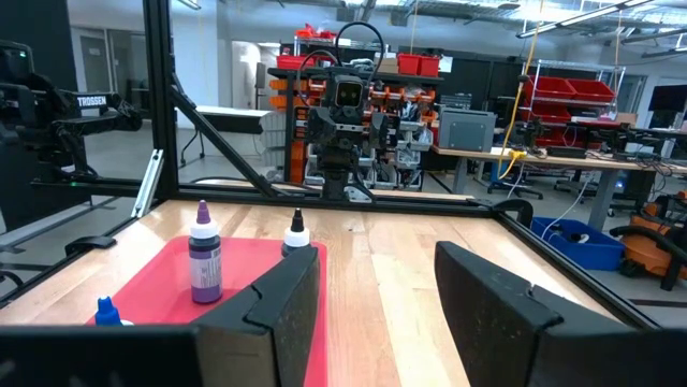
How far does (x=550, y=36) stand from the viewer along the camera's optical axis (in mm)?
4244

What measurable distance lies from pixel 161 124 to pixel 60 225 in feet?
6.726

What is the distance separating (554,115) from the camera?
304.8cm

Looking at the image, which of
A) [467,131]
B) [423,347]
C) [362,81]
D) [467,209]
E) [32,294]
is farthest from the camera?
[467,131]

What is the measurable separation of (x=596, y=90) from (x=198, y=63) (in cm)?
442.0

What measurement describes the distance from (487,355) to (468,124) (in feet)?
7.000

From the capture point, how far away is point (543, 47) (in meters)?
4.265

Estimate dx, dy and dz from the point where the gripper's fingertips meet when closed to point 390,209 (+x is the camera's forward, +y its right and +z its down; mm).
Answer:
(672, 96, 15)

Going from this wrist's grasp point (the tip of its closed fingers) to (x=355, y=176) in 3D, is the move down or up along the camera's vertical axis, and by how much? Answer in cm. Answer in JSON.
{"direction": "up", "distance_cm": 5.6}

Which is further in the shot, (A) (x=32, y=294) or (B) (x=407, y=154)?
(B) (x=407, y=154)

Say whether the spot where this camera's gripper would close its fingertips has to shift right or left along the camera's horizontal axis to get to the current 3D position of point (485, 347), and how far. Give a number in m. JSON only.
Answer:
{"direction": "right", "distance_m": 0.021}

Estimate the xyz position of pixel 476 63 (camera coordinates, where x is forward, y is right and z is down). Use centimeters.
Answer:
(351.2, 135.2, -131.9)

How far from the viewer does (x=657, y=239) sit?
2.038 metres

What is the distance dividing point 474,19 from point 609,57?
1739mm

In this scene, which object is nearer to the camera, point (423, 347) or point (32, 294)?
point (423, 347)

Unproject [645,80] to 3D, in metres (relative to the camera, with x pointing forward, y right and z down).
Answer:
(4.190, 3.681, -1.385)

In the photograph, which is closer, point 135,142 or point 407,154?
point 407,154

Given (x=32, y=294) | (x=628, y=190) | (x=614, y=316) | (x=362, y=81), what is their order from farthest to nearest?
1. (x=628, y=190)
2. (x=362, y=81)
3. (x=614, y=316)
4. (x=32, y=294)

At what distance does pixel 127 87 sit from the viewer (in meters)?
3.922

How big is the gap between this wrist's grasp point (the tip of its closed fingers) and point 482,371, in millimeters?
43

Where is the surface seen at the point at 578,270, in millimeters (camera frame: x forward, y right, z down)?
(532, 363, 117)

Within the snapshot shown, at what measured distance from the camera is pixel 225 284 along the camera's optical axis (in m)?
0.441

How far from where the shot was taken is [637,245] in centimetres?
215.0

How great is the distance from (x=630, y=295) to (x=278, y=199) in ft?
7.254

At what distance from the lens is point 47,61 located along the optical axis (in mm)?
1896

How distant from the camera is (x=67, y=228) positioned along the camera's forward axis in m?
2.127

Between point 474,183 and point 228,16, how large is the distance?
11.617 feet
